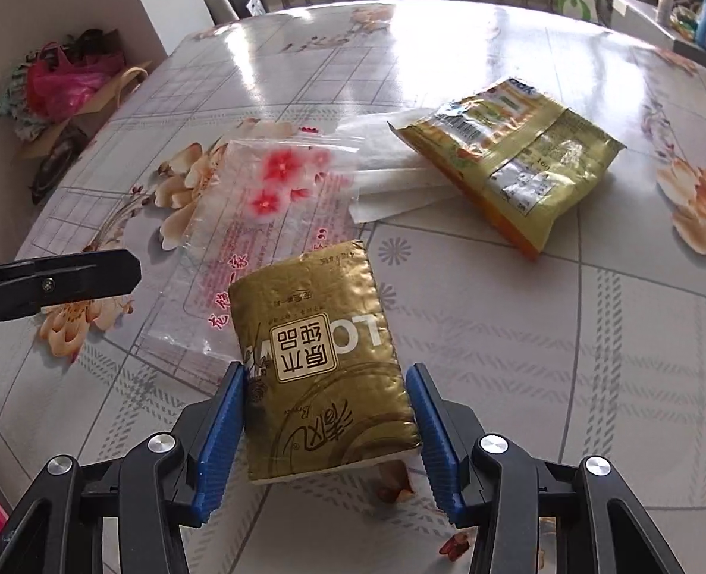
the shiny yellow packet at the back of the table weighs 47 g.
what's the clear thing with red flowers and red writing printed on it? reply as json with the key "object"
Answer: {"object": "clear plastic bag"}
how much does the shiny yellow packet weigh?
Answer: 47 g
I'd like to know which is nearer the camera: the yellow snack bag at column 518, row 156 or the gold tissue pack at column 322, row 364.
Answer: The gold tissue pack.
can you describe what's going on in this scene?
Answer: a black gripper is holding a gold packet with chinese writing over a table with a floral, patterned cover. a clear plastic bag, some white paper and a shiny yellow packet are lying on the table. off to the left, there's a bright pink bag among some other stuff in the background.
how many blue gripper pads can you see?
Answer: there are two blue gripper pads.
In this picture, how far from the camera is the spot at pixel column 34, row 200?
Answer: 87.3 centimeters.
